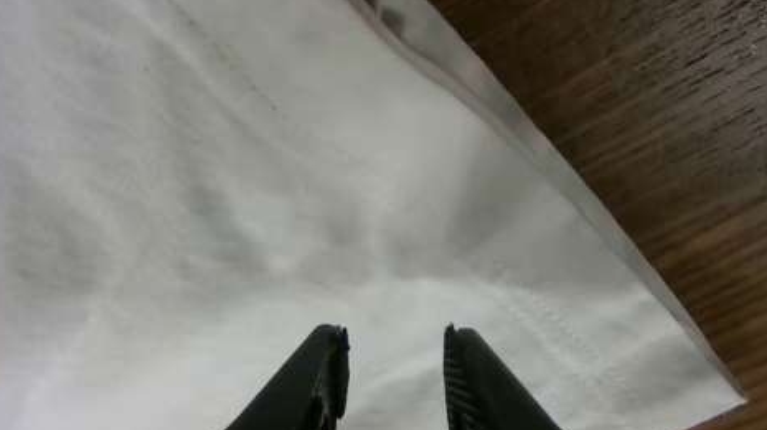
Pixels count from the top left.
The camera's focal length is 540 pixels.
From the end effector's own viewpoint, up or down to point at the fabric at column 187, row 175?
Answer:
up
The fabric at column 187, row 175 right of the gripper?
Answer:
no
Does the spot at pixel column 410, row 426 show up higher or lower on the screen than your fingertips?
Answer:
lower
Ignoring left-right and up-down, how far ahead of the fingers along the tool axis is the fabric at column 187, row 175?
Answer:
2.3 centimeters
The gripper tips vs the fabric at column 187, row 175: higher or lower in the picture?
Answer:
lower
